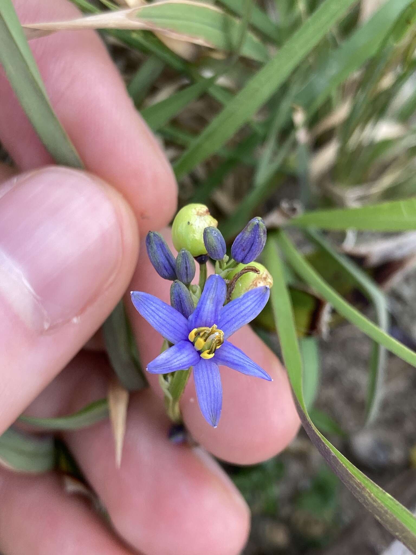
Query: Work out how far the green flower stem at [173, 389] is from the camera's viewpoint.
A. 6.9 cm
B. 1.4 cm
C. 2.4 cm
D. 4.1 cm
Result: A.
Query: Find the real distance, not the image one, between the green unripe fruit at [192, 228] and the blade of grass at [379, 315].
A. 1.8 cm
B. 8.6 cm
C. 18.6 cm
D. 3.9 cm
Result: D.
Query: Which of these two is further from the camera: the blue star-shaped flower, the blade of grass at [379, 315]?
A. the blade of grass
B. the blue star-shaped flower
Result: A.
Query: Looking at the picture, what's the actual width of the blue star-shaped flower?
Result: 1.5 cm
